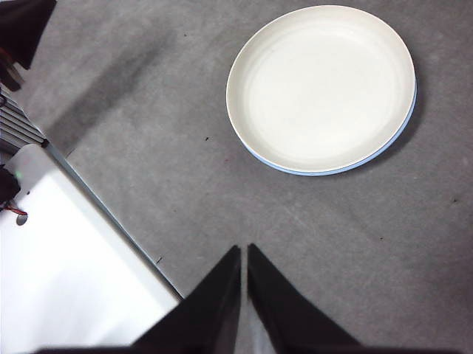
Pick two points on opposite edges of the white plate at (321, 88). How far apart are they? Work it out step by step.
True size ~ 20.1 cm
Edges: (228, 115), (413, 65)
Size in pixels = sqrt((413 - 228)**2 + (115 - 65)**2) = 192 px
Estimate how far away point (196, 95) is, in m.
0.449
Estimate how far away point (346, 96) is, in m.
0.376
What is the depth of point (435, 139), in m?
0.340
